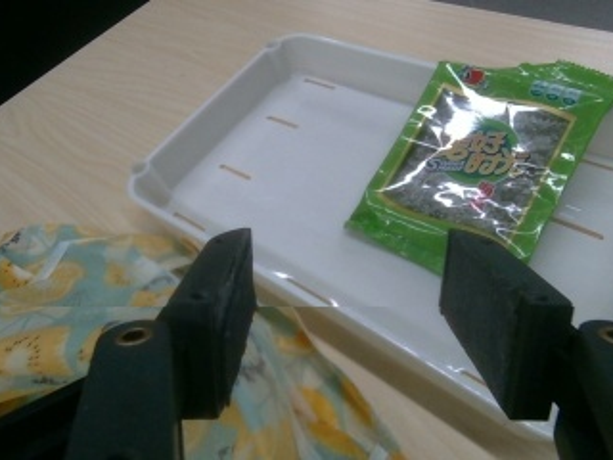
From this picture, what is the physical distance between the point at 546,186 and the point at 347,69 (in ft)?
0.642

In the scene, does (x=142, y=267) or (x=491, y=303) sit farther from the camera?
(x=142, y=267)

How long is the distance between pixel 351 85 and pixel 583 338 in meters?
0.335

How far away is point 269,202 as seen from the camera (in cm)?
31.4

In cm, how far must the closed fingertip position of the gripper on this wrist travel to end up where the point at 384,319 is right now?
14.5

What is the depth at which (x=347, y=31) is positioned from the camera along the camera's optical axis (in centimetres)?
42.7

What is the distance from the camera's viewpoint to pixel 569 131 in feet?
0.793

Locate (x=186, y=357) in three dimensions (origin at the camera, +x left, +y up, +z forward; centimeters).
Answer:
(2.0, -2.1, 7.0)

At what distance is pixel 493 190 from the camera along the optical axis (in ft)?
0.804

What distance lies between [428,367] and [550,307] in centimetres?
13.8

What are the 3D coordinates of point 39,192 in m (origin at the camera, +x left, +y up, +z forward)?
(0.247, 0.035, 0.384)

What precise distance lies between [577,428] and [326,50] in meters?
0.348

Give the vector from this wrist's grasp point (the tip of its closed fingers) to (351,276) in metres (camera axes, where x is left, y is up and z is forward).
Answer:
(-0.019, -0.023, 0.153)

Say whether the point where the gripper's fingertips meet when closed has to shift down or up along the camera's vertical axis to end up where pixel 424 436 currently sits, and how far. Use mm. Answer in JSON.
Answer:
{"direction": "down", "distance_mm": 97}

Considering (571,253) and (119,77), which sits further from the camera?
(119,77)

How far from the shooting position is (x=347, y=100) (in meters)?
0.360

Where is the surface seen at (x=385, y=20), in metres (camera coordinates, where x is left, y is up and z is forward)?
(-0.082, 0.215, 0.425)

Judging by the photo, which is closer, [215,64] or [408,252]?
[408,252]

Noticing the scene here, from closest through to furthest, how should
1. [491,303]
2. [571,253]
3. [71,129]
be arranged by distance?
[491,303], [571,253], [71,129]

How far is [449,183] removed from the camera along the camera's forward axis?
0.257 meters

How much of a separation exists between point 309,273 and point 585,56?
289 millimetres

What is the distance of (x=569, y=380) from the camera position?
67mm

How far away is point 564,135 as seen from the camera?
0.242 metres

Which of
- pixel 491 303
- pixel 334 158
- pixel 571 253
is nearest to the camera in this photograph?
pixel 491 303

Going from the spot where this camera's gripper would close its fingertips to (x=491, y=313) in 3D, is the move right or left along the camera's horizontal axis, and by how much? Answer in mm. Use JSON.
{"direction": "right", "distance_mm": 26}

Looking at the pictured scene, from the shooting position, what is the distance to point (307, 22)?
45.5cm
